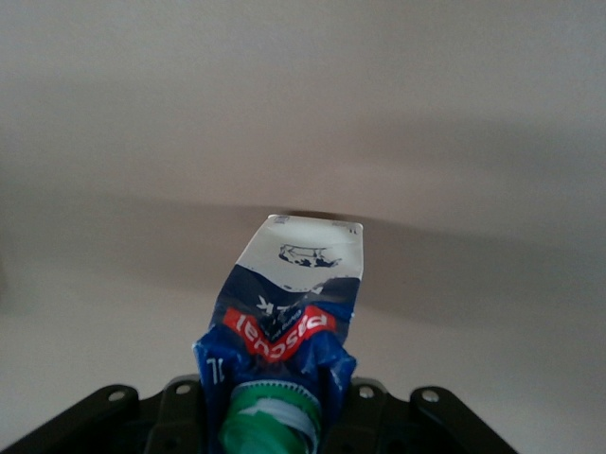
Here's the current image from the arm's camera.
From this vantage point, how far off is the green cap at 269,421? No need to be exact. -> Around 10 cm
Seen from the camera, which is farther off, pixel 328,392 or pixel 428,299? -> Pixel 428,299
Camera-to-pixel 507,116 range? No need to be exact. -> Around 26 cm
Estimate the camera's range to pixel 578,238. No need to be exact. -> Around 29 cm
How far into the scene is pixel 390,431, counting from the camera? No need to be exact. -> Around 10 cm
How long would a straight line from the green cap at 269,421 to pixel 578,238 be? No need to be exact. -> Around 30 cm
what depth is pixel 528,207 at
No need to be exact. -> Around 28 cm
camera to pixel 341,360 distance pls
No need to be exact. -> Around 11 cm
